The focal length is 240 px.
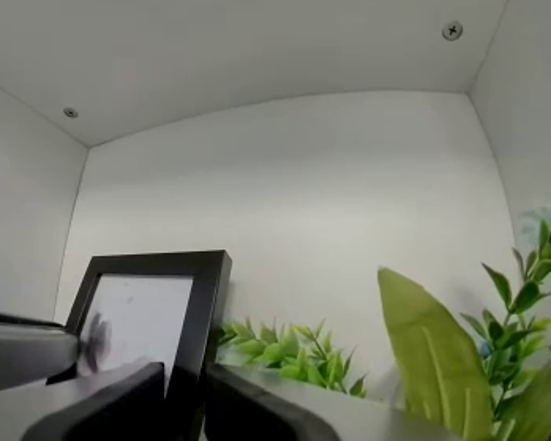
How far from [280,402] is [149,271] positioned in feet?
0.33

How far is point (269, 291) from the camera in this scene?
0.477 ft

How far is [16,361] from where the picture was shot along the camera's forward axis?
5.0 cm

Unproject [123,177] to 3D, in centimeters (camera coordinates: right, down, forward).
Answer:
(-14.0, -4.5, 19.5)

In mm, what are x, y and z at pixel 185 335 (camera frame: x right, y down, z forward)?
(-42, 58, 105)

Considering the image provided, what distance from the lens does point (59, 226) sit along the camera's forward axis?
0.18 meters

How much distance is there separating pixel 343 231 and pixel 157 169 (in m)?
0.16

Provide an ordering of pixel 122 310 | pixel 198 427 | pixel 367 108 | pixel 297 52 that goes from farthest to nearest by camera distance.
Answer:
pixel 367 108
pixel 297 52
pixel 122 310
pixel 198 427

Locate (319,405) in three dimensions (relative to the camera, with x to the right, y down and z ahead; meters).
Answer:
(0.018, 0.057, 0.066)

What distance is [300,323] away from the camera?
137 mm

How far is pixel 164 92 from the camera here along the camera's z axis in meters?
0.17

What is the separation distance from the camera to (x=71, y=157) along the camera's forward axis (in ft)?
0.65

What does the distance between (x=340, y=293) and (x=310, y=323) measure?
0.080ft

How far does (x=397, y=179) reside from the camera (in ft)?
0.53

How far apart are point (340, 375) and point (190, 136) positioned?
0.20 m

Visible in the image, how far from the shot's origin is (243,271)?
15.2 centimetres

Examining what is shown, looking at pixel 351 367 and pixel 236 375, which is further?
pixel 351 367

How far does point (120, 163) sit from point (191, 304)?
17.4 cm

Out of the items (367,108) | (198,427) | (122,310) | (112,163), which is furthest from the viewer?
(112,163)

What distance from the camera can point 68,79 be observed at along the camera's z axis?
134 millimetres

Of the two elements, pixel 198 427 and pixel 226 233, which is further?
pixel 226 233

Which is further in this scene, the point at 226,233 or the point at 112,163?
the point at 112,163

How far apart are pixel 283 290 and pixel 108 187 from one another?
0.19 m
